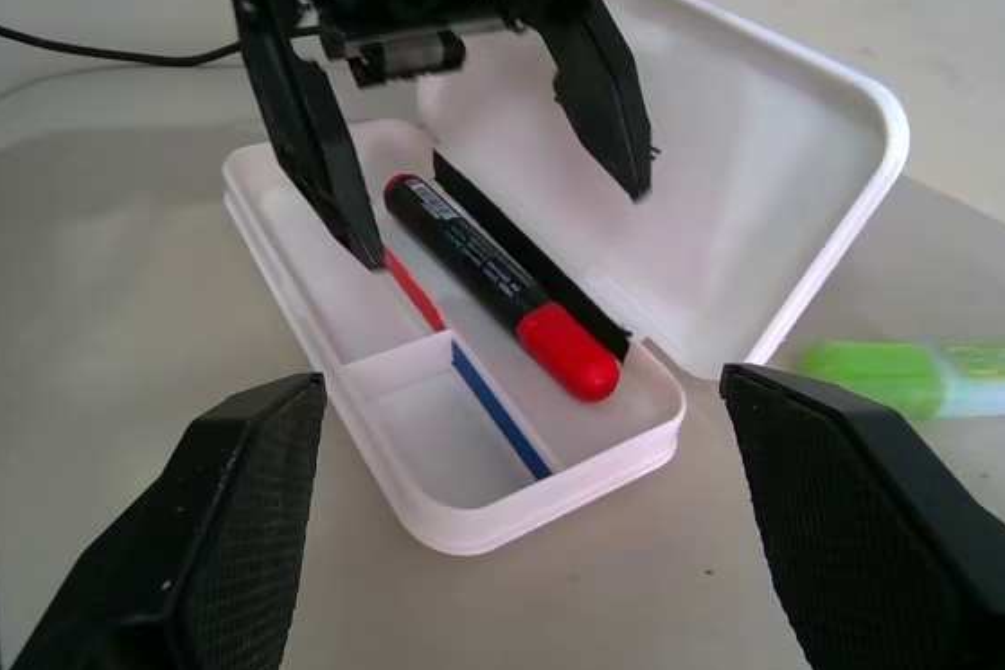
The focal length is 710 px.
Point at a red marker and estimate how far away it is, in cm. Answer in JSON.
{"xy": [498, 284], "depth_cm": 25.4}
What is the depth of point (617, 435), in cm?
21.7
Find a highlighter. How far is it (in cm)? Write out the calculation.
Position in the image: (939, 376)
Endpoints: (925, 344), (926, 420)
Size in the image = sqrt((926 - 925)^2 + (420 - 344)^2) = 76 px
Real size: about 2.4 cm
Depth = focal length * real size / size in the image = 710 * 2.4 / 76 = 22.4 cm
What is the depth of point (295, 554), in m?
0.085
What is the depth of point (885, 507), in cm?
6.4
